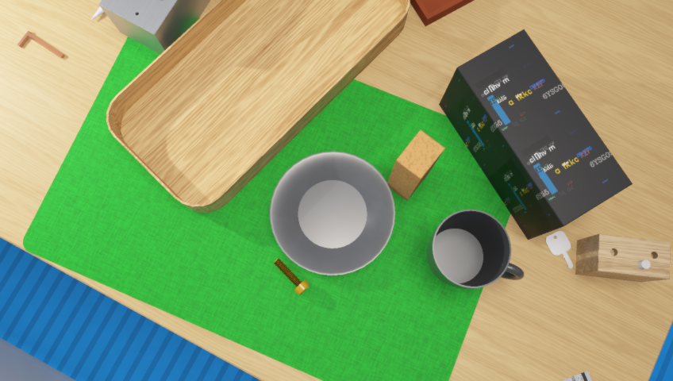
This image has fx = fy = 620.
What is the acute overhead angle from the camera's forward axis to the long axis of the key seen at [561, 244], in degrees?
24
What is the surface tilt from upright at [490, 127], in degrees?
0
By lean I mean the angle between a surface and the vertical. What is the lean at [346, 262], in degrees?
67
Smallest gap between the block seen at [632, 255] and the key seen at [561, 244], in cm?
0.4
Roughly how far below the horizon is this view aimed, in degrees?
79
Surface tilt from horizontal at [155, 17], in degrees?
0
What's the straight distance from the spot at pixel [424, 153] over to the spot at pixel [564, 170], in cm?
15.1
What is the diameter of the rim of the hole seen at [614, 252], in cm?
0.8
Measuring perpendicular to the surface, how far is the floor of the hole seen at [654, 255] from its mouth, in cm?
1.1
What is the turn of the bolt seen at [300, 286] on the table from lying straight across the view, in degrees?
46
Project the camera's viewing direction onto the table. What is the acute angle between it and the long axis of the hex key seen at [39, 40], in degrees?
56
